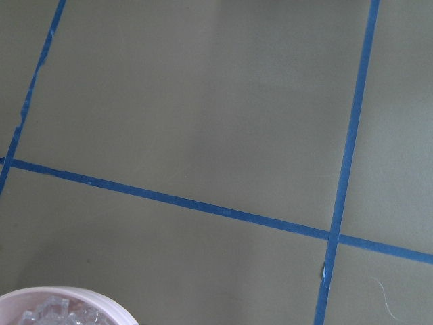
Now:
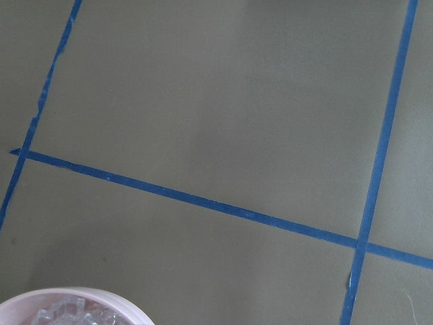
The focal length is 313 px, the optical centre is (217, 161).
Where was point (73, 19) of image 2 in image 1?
[53, 31]
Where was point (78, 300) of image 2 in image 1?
[63, 300]
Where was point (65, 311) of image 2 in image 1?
[50, 311]
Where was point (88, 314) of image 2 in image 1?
[72, 313]
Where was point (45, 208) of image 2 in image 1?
[30, 214]
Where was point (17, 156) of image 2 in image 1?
[2, 165]
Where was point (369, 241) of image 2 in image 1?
[340, 232]
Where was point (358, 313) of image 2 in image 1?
[333, 302]
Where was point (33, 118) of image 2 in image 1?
[16, 128]
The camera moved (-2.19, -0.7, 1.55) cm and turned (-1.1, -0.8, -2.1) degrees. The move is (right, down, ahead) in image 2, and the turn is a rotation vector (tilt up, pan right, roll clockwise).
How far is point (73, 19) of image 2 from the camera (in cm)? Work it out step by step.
In image 1: (53, 31)
Lens distortion: small
Without the rotation = (53, 31) rotated by (1.1, 0.8, 2.1) degrees = (62, 19)
Disparity in x = 62 − 73 = -11 px
Pixels from centre = 62 − 217 = -155 px
Depth = (focal length × move right − pixels from centre × move ahead) ÷ disparity = (313 × (-2.19) − (-155) × 1.55) ÷ (-11) = (-685.47 − (-240.25)) ÷ (-11) = -445.22 ÷ (-11) = 40.5 cm
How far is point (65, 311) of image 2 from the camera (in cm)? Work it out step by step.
In image 1: (50, 311)
Lens distortion: small
Without the rotation = (50, 311) rotated by (1.1, 0.8, 2.1) degrees = (52, 297)
Disparity in y = 297 − 311 = -14 px
Pixels from centre = 297 − 161 = 136 px
Depth = (focal length × move down − pixels from centre × move ahead) ÷ disparity = (313 × (-0.7) − 136 × 1.55) ÷ (-14) = (-219.1 − 210.8) ÷ (-14) = -429.9 ÷ (-14) = 30.7 cm
